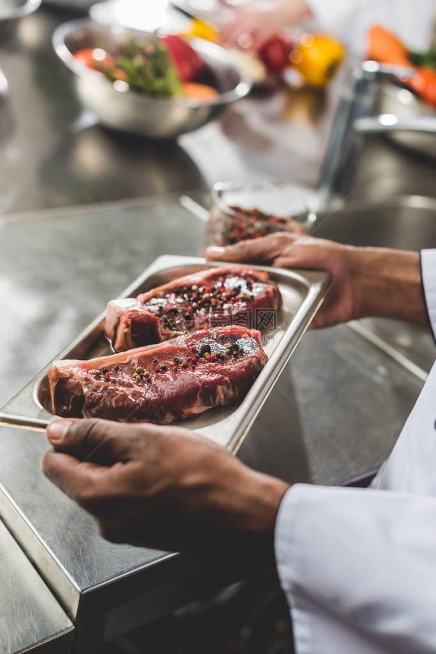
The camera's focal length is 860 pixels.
the glass bowl of peppercorn at column 258, row 210 estimated length: 0.3 ft
the seasoned raw steak at column 161, row 377 long side: 0.6 ft
grip width for the yellow bell pepper at column 316, row 58: 0.3 ft
range to the red pepper at column 184, row 57: 4.5 ft
which farther the carrot at column 386, row 47 or the stainless steel bowl at column 139, row 103: the carrot
